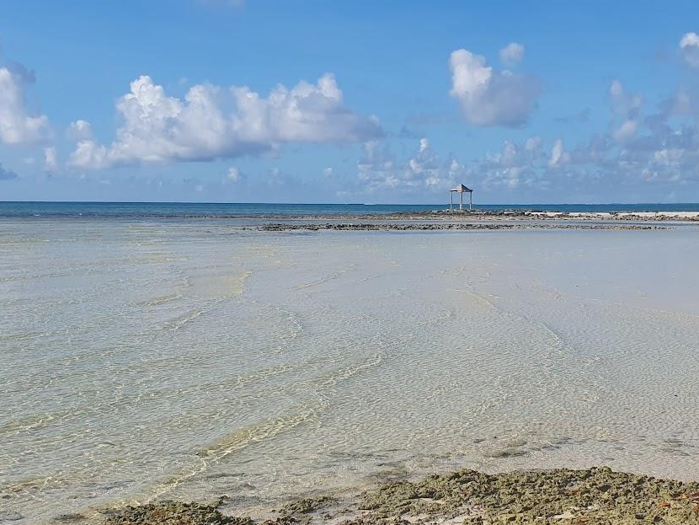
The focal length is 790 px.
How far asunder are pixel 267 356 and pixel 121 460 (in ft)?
16.3

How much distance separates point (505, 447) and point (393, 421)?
1577 mm

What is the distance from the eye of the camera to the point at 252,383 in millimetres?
11231

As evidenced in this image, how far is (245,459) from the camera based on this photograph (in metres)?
8.16

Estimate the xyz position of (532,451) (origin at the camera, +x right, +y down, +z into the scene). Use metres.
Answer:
(1.92, 1.98, 8.00)

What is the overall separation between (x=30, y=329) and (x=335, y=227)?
196 ft

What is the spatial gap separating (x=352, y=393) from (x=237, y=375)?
2039mm

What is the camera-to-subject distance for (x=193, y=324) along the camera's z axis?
54.1 feet

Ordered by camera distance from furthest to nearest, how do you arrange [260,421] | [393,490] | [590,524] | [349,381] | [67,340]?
[67,340], [349,381], [260,421], [393,490], [590,524]

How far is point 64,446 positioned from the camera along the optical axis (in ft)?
28.7

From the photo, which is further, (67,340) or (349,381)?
(67,340)

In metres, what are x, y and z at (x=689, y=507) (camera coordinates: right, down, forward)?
(2.73, 1.98, 5.97)

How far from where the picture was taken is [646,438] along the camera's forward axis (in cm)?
820

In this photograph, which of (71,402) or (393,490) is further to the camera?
(71,402)

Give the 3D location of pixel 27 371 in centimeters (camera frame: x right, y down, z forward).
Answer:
(-467, 163, 1224)

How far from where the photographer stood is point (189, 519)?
6.55 m

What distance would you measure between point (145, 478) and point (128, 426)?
1.75 meters

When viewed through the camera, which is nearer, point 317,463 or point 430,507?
point 430,507

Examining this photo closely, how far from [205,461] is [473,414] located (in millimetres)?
3241

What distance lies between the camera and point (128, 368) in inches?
485

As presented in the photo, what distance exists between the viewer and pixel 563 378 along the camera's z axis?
1107 cm

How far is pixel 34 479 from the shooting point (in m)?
7.80

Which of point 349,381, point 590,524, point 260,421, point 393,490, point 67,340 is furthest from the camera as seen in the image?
point 67,340
